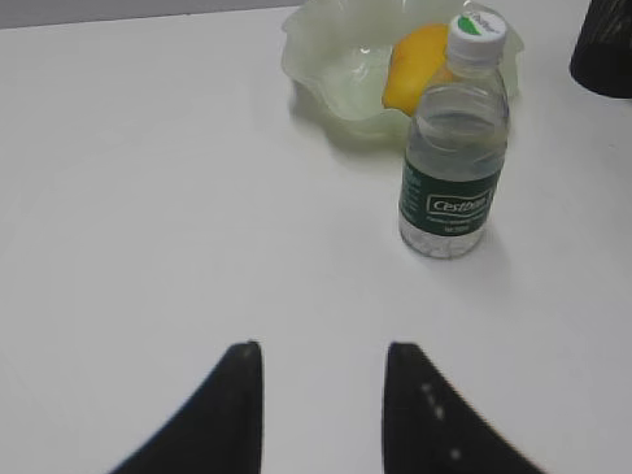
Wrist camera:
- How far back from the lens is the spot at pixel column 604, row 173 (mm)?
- 511 millimeters
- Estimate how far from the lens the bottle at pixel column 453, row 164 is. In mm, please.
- 388 millimeters
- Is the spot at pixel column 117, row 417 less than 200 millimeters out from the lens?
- no
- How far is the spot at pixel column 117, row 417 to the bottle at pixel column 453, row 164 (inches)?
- 9.8 inches
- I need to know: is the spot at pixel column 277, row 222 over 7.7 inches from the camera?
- yes
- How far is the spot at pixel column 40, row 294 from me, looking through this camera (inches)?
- 17.0 inches
